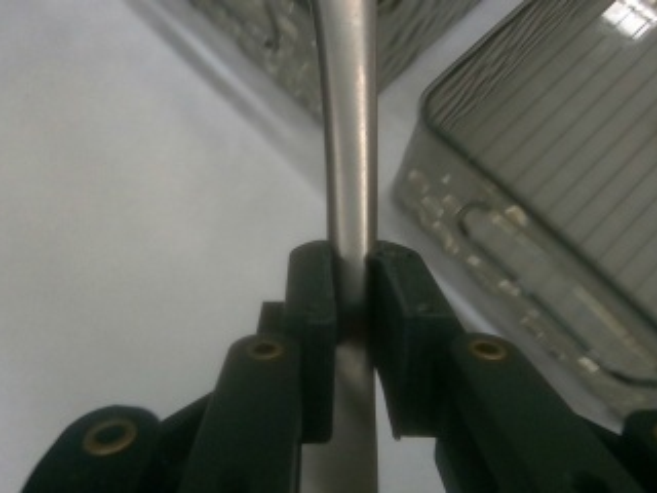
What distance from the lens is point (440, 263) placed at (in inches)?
8.24

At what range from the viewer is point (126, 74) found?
0.227 metres

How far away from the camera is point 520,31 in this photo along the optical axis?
0.165 m

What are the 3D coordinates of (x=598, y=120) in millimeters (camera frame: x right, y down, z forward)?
(134, -63, 225)

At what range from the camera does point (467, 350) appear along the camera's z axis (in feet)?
0.223

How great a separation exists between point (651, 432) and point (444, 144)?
0.100m

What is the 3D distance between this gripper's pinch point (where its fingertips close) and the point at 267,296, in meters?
0.099

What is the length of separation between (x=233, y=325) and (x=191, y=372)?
0.027m

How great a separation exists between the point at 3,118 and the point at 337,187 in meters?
0.223

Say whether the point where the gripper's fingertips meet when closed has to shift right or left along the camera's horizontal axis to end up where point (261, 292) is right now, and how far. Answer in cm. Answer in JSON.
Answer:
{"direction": "left", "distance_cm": 3.5}

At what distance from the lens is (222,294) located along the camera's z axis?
0.205m

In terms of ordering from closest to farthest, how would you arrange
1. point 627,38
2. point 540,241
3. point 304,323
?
point 304,323, point 540,241, point 627,38

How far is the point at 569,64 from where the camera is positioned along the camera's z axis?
23.1cm

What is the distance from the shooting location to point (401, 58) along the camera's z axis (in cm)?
20.9

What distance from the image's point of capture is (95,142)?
0.219 meters

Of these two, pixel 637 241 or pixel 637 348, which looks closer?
pixel 637 348

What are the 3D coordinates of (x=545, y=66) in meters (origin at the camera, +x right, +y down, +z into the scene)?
(0.110, -0.092, 0.231)

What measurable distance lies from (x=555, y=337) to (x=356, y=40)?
152 mm

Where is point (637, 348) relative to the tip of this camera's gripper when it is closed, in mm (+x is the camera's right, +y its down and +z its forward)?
(92, 25, 30)

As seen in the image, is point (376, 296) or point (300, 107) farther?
point (300, 107)

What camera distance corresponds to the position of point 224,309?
0.203m

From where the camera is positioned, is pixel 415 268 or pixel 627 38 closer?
pixel 415 268

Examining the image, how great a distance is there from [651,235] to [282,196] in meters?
0.174

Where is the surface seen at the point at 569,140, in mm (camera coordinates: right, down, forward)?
(118, -52, 222)

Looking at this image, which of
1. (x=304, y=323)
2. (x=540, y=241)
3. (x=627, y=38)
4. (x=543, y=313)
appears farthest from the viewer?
(x=627, y=38)

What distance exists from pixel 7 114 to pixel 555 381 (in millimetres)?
295

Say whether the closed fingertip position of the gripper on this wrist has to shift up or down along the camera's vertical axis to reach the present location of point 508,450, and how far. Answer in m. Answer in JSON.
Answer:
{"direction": "down", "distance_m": 0.016}
